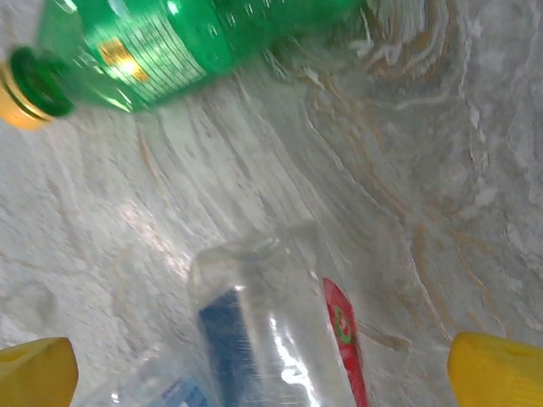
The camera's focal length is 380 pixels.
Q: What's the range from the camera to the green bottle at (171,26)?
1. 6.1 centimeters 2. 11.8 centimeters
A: 2.
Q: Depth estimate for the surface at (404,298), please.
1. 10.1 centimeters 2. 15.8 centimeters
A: 2.
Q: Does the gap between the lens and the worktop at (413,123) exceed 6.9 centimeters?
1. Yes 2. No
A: 1.
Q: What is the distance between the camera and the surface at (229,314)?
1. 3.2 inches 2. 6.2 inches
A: 2.
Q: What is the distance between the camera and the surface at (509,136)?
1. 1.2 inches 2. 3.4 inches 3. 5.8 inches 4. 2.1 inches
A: 3.
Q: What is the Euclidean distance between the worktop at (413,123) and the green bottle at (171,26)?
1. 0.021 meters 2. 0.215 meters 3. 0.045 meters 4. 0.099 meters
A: 4.
